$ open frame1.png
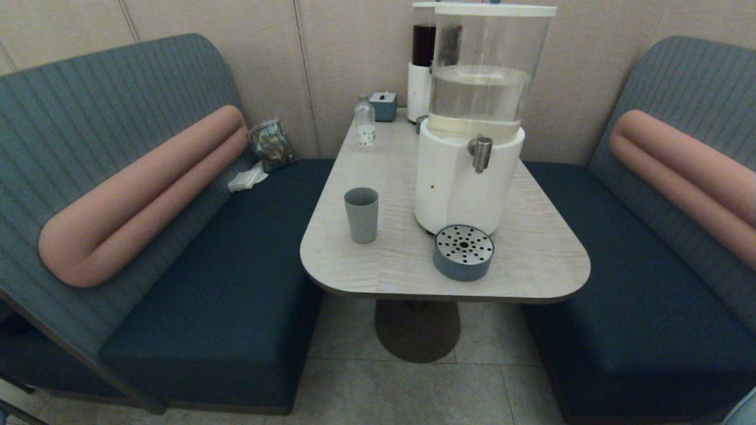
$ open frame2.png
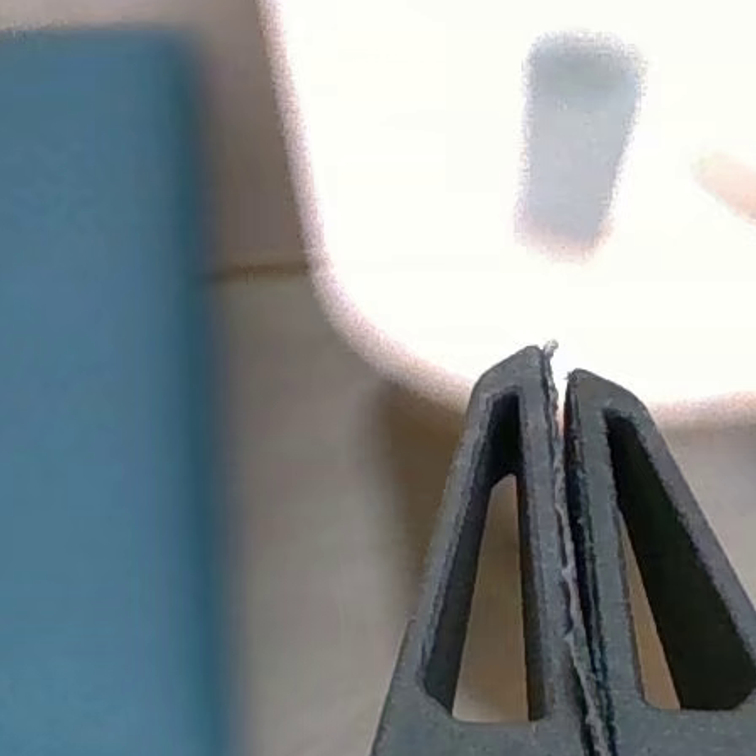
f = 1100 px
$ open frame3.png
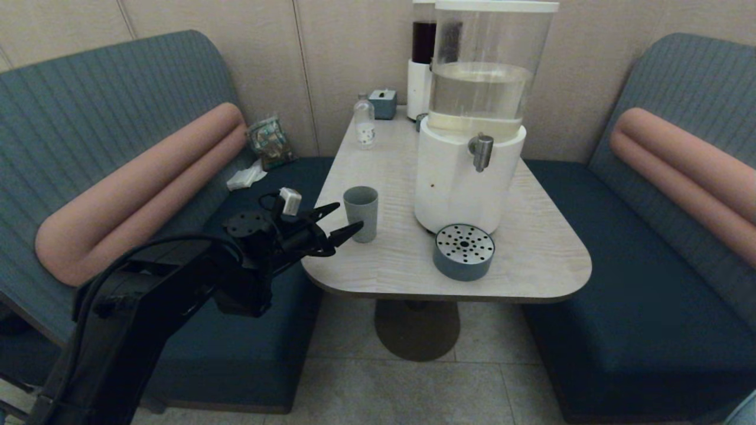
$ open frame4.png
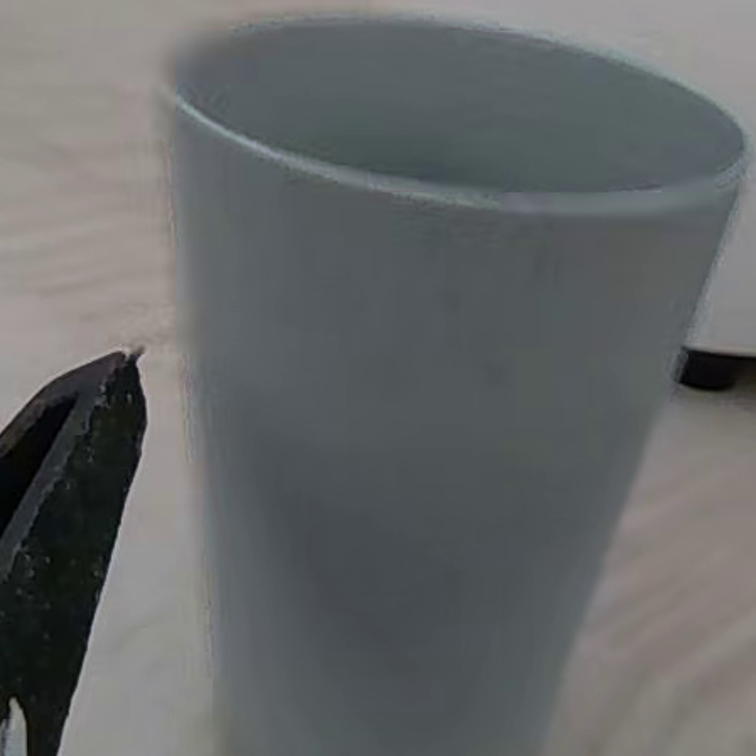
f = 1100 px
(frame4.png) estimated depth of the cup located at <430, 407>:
5.2 in.
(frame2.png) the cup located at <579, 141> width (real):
2.3 in.
